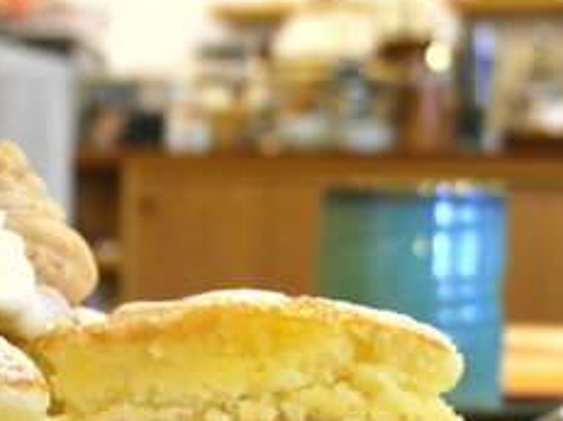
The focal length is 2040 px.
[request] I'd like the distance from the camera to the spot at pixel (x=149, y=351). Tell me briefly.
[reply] 40.7 centimetres from the camera.
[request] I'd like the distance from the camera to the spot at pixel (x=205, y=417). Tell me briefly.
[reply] 40.8 centimetres from the camera.
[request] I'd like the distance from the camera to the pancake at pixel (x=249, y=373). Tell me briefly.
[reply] 40.9 centimetres from the camera.
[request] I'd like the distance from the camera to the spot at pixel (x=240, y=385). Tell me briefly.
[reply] 41.0 centimetres from the camera.
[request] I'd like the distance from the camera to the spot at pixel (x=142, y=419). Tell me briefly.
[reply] 40.9 centimetres from the camera.
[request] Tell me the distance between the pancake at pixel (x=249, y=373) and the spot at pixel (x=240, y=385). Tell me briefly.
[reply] 0.3 centimetres
